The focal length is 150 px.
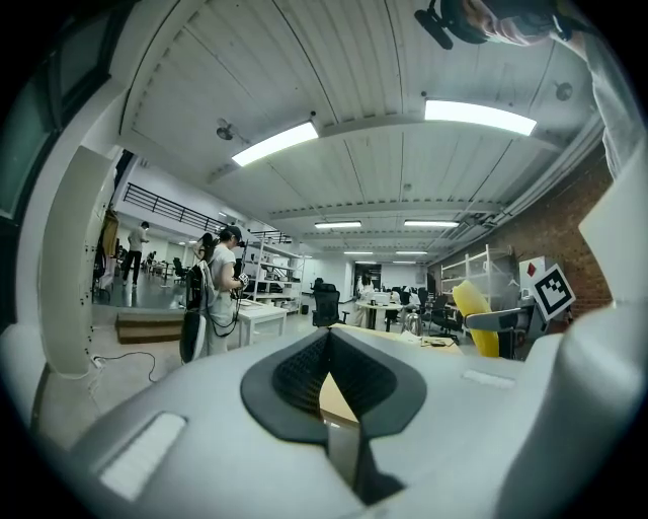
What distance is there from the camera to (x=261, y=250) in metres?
3.173

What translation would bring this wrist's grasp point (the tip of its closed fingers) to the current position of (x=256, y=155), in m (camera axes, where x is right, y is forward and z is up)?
(-0.834, 1.414, 1.234)

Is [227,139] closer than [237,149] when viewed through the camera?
Yes

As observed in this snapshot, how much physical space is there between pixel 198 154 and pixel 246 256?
2.438m

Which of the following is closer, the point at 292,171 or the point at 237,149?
the point at 237,149

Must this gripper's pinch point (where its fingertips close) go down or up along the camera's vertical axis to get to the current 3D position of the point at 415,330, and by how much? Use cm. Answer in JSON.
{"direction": "down", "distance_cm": 44.1}

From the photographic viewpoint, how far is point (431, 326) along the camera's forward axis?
3355mm

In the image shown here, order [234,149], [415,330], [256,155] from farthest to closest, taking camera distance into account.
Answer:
[234,149], [256,155], [415,330]

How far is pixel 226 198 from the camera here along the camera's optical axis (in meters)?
2.828

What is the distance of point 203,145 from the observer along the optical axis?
1612mm

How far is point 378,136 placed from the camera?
1511mm

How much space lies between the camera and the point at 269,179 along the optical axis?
2.545m

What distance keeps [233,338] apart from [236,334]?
169 millimetres

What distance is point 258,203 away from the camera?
3.452 meters

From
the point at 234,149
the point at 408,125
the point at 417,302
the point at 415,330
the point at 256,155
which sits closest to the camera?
the point at 415,330

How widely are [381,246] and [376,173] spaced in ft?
11.028

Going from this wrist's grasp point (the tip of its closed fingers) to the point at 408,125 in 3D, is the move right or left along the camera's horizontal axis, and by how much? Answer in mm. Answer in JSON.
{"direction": "right", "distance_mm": 792}

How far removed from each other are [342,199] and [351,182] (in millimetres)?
574

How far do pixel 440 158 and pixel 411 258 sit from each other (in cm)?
404.0

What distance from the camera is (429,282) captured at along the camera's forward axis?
15.814 ft

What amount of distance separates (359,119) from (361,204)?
191.8 cm

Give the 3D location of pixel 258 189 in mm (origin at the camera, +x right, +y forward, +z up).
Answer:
(-1400, 2853, 1369)

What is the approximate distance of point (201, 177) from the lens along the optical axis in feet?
7.609

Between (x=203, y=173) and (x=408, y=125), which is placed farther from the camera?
(x=203, y=173)

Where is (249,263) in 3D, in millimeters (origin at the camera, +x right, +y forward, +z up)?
(-1839, 3412, -186)

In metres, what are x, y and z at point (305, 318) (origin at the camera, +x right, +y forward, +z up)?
(-0.616, 4.203, -1.845)

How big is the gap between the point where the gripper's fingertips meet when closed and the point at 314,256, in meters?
5.671
